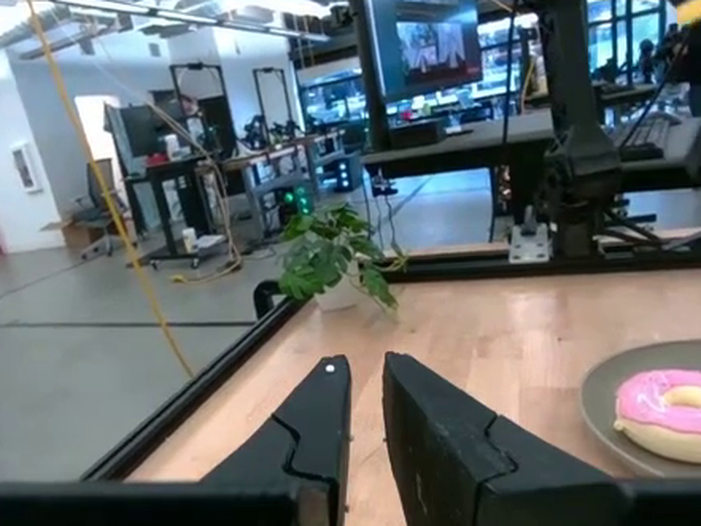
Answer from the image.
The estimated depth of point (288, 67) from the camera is 189.6 in.
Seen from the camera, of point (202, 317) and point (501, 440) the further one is point (202, 317).
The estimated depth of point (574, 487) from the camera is 1.7 in.
